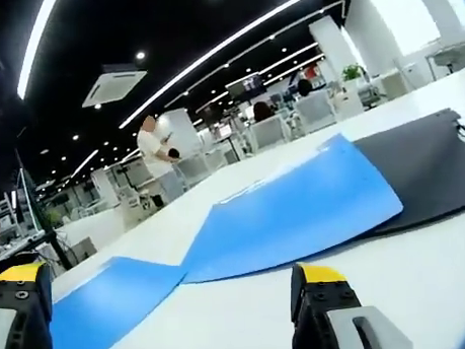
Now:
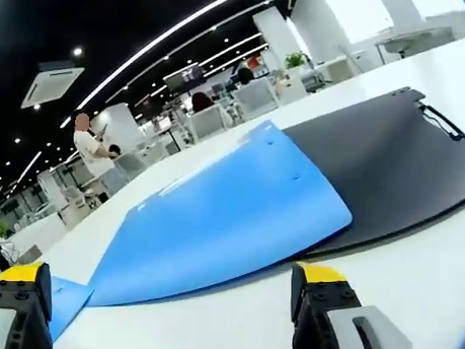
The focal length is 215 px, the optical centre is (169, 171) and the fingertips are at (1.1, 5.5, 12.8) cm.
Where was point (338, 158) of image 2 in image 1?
[397, 166]
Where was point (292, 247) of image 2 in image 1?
[359, 228]
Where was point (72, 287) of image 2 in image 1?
[163, 268]
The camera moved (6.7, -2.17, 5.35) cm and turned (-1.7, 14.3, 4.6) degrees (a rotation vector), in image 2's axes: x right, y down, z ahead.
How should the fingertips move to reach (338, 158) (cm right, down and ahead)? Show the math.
In image 1: (397, 166)
Lens distortion: too large to triangulate
Depth: about 18.9 cm
Right of the camera: about 19.2 cm
Down from the camera: about -1.5 cm
Offset = (right, down, depth) - fingertips = (19.2, -1.5, 18.9) - (1.1, 5.5, 12.8) = (18.1, -7.0, 6.1) cm
Between the fingers? no
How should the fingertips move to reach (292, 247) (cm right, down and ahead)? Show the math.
In image 1: (359, 228)
Lens distortion: significant, but it mostly cancels in the depth
Corrected for the turn = (359, 228) rotated by (1.7, -14.3, -4.6) degrees = (281, 202)
Shift in y = 202 - 247 = -45 px
Pixels from centre = 202 - 171 = 31 px
Depth = (focal length * move down - pixels from centre * move ahead) / shift = (215 * (-2.17) - 31 * 5.35) / (-45) = (-466.55 - 165.85) / (-45) = -632.4 / (-45) = 14.1 cm
Right of the camera: about 9.6 cm
Down from the camera: about 5.9 cm
Offset = (right, down, depth) - fingertips = (9.6, 5.9, 14.1) - (1.1, 5.5, 12.8) = (8.5, 0.4, 1.3) cm
Between the fingers? no
